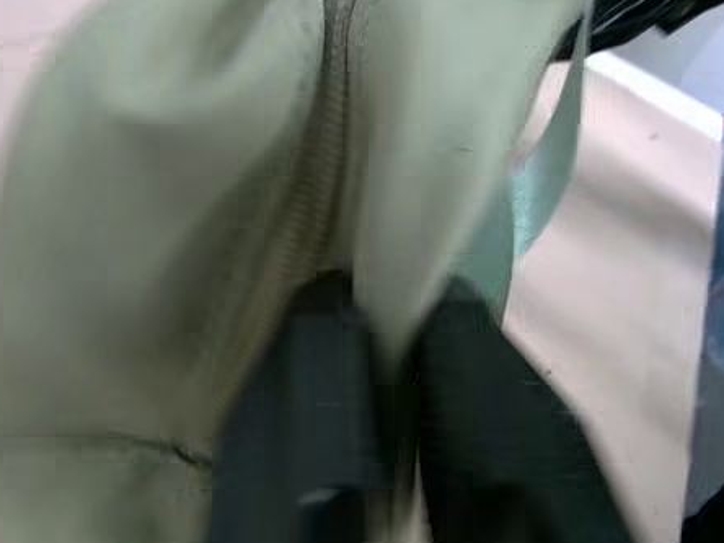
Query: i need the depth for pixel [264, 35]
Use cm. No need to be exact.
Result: Approx. 9 cm.
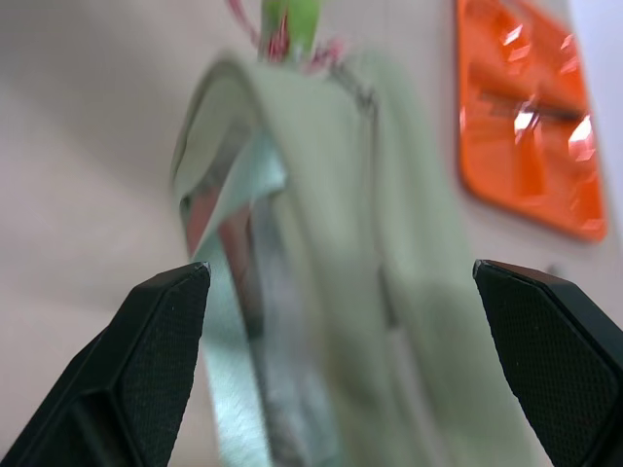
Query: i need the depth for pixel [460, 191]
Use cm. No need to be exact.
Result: Approx. 39 cm.
